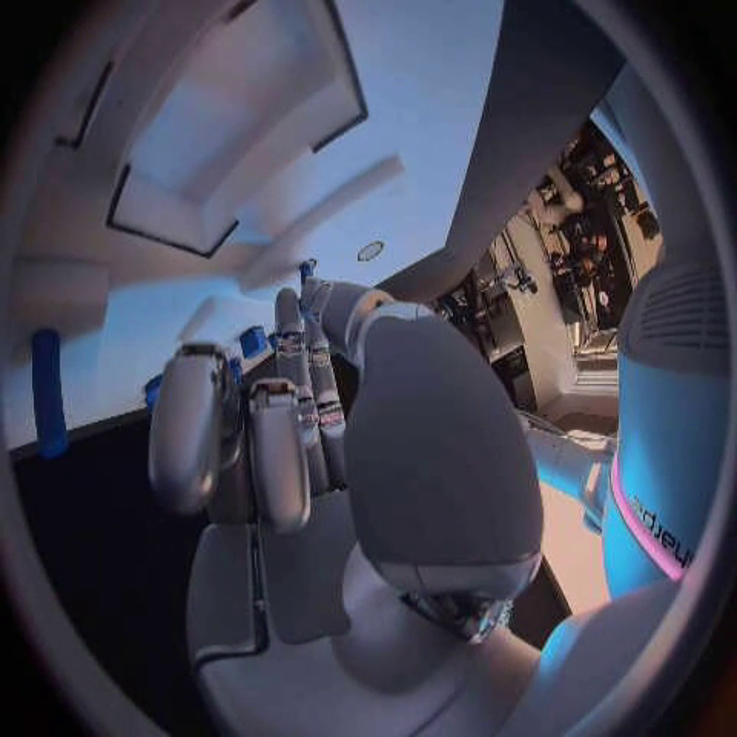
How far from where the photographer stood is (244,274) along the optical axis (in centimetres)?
10.6

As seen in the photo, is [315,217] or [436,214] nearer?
[315,217]

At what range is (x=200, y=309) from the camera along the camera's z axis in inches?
4.19

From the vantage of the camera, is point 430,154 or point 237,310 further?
point 237,310

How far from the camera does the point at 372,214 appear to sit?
0.112 meters

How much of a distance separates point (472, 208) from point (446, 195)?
0.194ft

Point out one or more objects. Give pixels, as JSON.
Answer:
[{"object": "blue peg", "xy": [49, 392]}]

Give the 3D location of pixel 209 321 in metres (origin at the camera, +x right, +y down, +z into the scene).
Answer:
(-0.110, -0.027, 0.123)

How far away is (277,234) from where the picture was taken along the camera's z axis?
0.092 m

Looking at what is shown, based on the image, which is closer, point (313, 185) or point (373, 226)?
point (313, 185)

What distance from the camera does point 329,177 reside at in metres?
0.077

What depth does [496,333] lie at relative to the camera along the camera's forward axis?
4.341 feet

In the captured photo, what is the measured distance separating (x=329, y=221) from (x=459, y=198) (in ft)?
0.382

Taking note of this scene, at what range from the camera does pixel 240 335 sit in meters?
0.168

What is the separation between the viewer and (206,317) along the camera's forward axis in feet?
0.384

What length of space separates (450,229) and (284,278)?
0.565ft

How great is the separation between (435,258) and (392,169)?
19.7cm

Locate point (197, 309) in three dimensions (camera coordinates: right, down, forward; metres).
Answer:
(-0.105, -0.030, 0.104)
